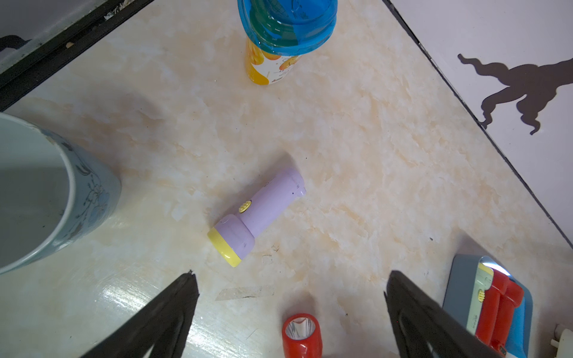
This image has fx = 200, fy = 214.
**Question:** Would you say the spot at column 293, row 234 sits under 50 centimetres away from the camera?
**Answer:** Yes.

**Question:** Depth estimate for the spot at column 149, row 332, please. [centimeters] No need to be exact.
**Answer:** 7

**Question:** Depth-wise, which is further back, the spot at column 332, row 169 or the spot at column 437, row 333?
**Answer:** spot at column 332, row 169

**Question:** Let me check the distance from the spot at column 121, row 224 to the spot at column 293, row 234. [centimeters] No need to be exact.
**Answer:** 19

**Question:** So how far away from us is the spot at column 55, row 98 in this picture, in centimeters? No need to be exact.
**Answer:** 20

